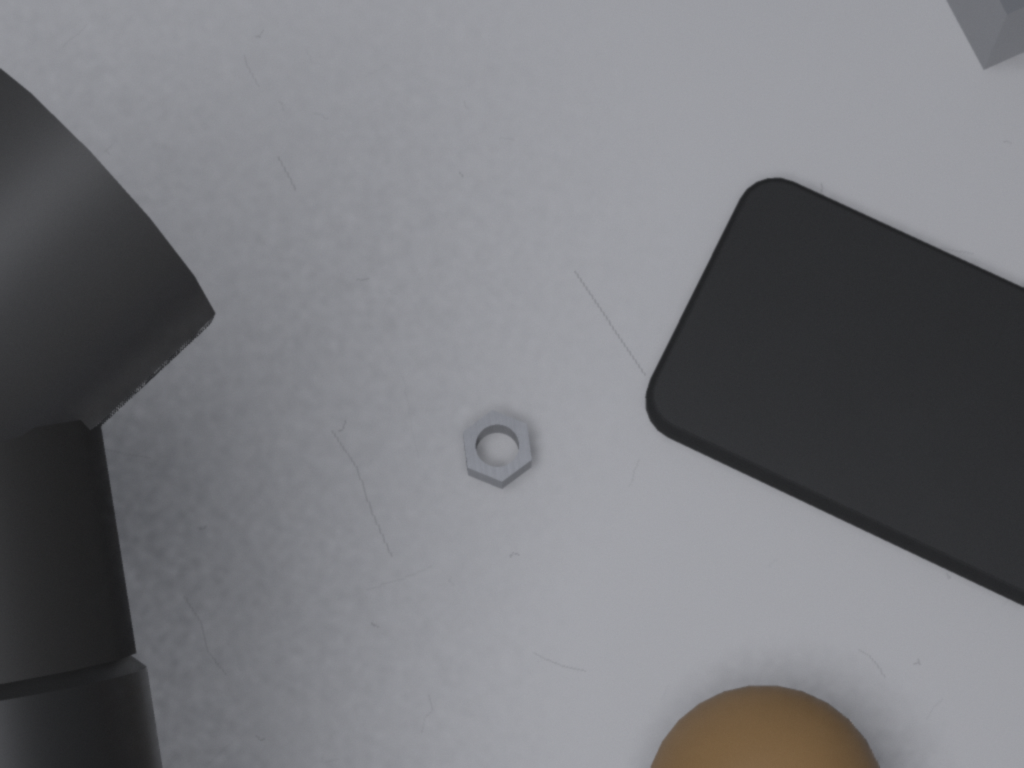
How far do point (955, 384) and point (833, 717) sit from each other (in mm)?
103

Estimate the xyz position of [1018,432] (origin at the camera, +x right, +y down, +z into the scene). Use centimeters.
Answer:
(12.6, 1.2, 77.7)

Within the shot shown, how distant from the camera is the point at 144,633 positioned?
0.77 m

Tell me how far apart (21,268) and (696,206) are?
26.2cm

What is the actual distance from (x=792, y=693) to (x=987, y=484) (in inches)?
3.33

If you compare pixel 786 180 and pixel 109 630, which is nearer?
pixel 109 630

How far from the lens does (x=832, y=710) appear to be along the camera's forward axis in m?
0.73

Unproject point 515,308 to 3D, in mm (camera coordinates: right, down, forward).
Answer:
(1, -19, 793)

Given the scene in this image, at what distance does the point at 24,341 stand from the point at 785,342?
0.844ft

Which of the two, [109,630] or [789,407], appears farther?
[789,407]

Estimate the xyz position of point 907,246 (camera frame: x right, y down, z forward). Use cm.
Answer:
(10.0, -3.5, 78.9)

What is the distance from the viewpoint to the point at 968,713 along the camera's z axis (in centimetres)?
76.7

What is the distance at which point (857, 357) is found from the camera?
782mm

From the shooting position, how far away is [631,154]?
0.80m

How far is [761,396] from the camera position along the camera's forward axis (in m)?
0.78

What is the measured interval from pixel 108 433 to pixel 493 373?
9.8 cm

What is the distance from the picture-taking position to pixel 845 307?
78.5 centimetres

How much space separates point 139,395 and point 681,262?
0.464ft

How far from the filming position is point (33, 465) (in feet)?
1.93

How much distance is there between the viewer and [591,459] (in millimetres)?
783

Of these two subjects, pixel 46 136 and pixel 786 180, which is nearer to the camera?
pixel 46 136
